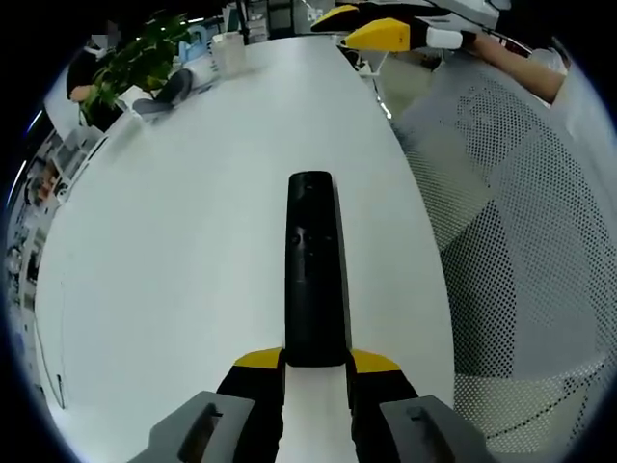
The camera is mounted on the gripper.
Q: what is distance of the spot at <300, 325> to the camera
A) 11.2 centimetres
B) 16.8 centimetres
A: A
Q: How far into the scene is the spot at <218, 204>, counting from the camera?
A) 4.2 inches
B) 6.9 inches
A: B
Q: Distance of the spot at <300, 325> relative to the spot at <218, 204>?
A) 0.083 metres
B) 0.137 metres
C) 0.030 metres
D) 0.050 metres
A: B
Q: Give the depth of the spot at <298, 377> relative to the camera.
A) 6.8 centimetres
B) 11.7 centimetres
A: B
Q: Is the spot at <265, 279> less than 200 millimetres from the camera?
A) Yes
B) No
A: A
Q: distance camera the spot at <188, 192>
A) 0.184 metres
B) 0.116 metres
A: A
